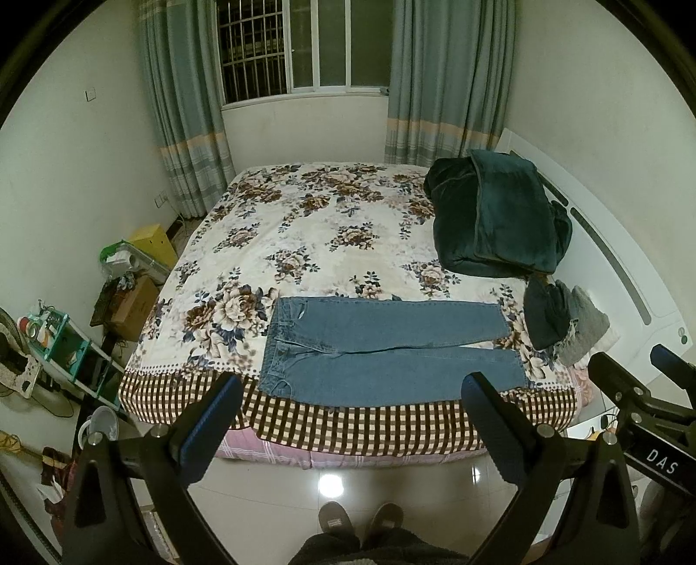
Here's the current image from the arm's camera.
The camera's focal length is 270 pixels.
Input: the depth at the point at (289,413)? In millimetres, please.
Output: 676 millimetres
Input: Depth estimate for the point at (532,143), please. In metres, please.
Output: 1.20 metres
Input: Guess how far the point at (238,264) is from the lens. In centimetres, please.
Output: 107 centimetres
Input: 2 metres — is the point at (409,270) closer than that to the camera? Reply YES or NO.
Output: YES
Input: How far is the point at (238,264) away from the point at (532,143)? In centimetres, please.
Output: 183 centimetres
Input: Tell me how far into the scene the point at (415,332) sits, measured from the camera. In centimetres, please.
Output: 88 centimetres
